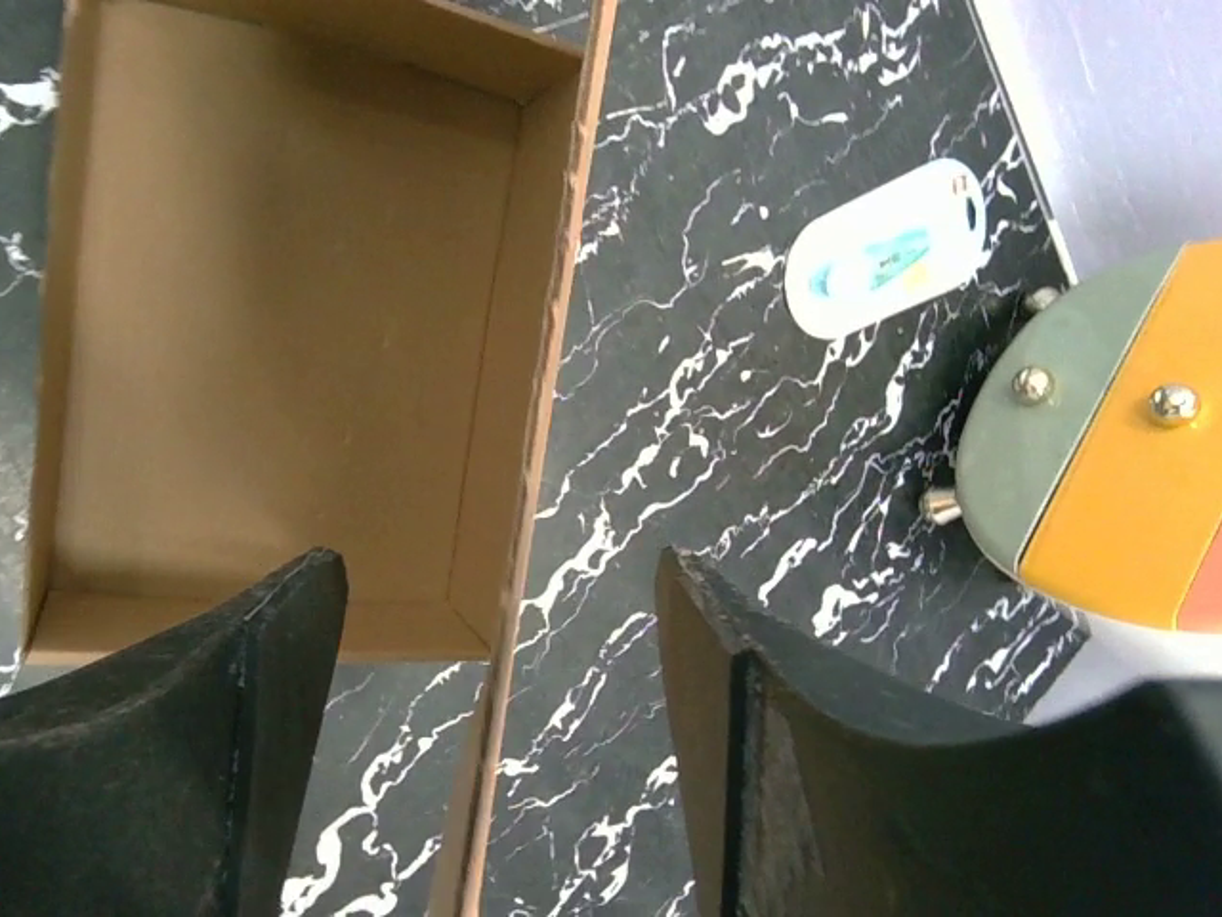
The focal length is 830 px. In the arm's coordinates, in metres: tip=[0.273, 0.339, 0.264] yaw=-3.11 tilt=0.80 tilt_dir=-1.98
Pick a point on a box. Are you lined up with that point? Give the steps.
Box: at (319, 153)
Spot straight below the gripper: (292, 423)
Gap right in the picture ≈ 0.016 m
Gap up in the picture ≈ 0.116 m
Picture right, in the arm's axes = (cos(yaw), sin(yaw)) = (cos(-3.11), sin(-3.11)) = (-1.000, -0.032)
Picture up, in the arm's axes = (-sin(yaw), cos(yaw)) = (0.032, -1.000)
Move = gap right * picture right + gap up * picture up = 0.016 * (-1.000, -0.032) + 0.116 * (0.032, -1.000) = (-0.012, -0.117) m
Target = tip + move = (0.273, 0.339) + (-0.012, -0.117) = (0.261, 0.222) m
Distance to move = sqrt((-0.012)^2 + (-0.117)^2) = 0.118 m
Lined up (within 0.02 m)? 0.118 >= 0.02, so no
